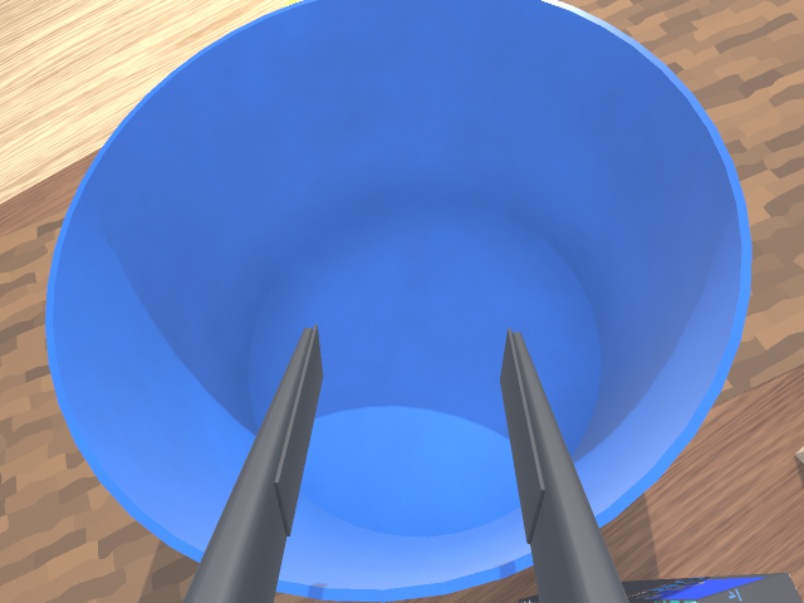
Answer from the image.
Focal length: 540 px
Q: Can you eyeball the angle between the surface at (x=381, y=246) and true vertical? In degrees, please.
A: About 90 degrees
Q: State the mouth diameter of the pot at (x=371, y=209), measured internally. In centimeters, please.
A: About 21.8 cm
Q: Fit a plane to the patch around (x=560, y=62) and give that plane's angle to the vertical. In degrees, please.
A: About 1 degree
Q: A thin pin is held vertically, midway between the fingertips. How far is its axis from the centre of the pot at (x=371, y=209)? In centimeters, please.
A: About 6.2 cm
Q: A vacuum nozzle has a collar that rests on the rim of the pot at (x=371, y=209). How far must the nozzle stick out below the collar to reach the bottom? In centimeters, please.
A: About 12.8 cm
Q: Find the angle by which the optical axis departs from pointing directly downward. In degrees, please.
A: About 26 degrees
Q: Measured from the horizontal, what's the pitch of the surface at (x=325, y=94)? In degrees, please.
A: About 87 degrees
